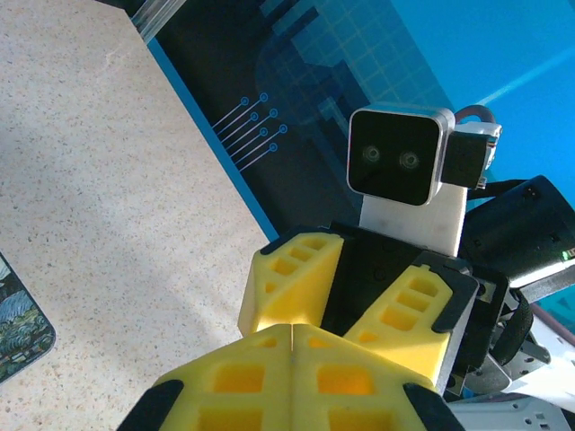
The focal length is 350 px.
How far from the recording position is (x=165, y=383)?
6.2cm

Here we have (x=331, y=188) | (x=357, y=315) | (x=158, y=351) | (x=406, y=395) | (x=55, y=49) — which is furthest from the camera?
(x=331, y=188)

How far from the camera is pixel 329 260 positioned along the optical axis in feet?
0.49

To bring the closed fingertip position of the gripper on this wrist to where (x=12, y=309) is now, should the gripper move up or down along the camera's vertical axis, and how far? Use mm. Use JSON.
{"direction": "down", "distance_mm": 33}

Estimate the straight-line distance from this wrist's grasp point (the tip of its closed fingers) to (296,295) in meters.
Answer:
0.04

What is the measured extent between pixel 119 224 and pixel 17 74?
221mm

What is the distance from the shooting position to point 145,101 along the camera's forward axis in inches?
23.56

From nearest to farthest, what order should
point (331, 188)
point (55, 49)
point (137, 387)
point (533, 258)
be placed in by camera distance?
point (533, 258)
point (137, 387)
point (55, 49)
point (331, 188)

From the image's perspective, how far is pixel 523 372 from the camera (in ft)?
0.86

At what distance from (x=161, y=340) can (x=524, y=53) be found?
0.66m

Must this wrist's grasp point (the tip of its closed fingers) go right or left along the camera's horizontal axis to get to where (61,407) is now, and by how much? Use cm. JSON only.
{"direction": "left", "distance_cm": 20.0}

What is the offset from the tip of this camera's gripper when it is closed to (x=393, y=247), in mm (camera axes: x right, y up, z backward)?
(48, 19, -69)

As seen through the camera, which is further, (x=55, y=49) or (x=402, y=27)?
(x=402, y=27)

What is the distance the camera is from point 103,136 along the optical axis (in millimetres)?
489

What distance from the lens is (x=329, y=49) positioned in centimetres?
63.0

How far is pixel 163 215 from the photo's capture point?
1.668 ft

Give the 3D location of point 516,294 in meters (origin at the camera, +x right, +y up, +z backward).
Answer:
(0.145, -0.050, -0.220)

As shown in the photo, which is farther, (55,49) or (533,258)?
(55,49)

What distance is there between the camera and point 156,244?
0.47 meters

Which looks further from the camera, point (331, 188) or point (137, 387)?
point (331, 188)

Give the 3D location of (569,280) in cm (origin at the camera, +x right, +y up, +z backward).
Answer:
(17.3, -4.0, -21.2)

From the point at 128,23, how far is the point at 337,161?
1.592 ft

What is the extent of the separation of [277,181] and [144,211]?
0.32 m

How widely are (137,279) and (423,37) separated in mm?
570

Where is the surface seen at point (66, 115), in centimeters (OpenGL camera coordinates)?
(-29.1, 13.1, -45.5)

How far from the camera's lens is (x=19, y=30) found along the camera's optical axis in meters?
0.46

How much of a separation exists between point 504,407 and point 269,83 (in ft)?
2.05
